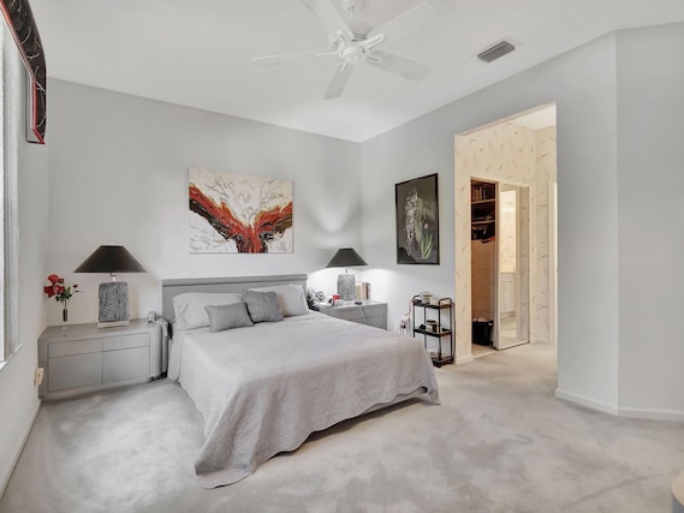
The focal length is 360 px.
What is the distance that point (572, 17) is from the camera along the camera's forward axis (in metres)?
2.62

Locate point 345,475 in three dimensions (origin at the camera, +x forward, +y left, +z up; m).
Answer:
(2.02, -0.02, -1.23)

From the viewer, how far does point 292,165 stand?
475 cm

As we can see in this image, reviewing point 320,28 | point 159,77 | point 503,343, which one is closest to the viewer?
point 320,28

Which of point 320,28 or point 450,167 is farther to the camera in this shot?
point 450,167

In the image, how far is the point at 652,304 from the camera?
9.10 feet

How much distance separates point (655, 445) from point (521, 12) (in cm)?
301

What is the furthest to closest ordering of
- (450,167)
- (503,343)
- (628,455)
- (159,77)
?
(503,343), (450,167), (159,77), (628,455)

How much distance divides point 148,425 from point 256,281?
6.69 ft

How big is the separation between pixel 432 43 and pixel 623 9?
1.27 m

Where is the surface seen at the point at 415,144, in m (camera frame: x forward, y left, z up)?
(4.51, -0.91, 1.39)

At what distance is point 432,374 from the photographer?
116 inches

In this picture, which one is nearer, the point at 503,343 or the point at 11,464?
the point at 11,464

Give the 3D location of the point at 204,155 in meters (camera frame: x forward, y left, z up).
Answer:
(4.11, 1.58, 1.16)

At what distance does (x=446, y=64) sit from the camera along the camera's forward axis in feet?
10.5

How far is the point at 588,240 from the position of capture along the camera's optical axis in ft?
9.82

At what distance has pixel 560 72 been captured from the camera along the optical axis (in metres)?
3.12

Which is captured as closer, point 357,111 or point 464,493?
point 464,493

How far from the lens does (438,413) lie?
2805mm

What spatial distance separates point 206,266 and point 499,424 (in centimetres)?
327

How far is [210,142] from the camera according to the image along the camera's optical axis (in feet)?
13.6

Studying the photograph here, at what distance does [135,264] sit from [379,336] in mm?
2308

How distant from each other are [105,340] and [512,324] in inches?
204
